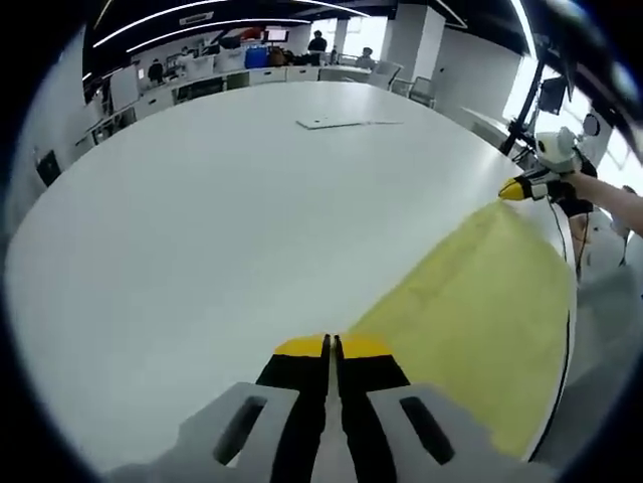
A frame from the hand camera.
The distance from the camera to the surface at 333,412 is 9.8cm.
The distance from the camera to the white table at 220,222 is 18.1cm.
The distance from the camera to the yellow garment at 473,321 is 14.3cm.
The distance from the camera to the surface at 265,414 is 4.4cm.
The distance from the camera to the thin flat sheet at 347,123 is 38.6cm.
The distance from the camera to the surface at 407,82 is 255.7cm.
